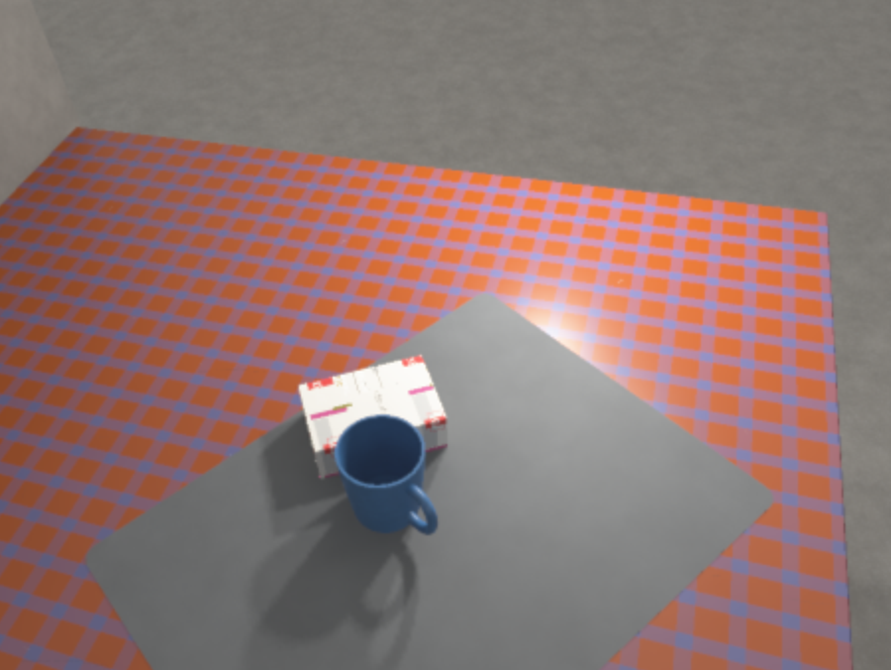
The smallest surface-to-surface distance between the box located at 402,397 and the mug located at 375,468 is 9 millimetres.
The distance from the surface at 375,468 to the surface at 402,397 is 75 millimetres.
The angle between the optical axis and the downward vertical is 44 degrees.
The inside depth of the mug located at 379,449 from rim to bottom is 82 millimetres.
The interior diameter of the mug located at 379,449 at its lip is 73 millimetres.
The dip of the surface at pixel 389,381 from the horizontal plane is 0 degrees.
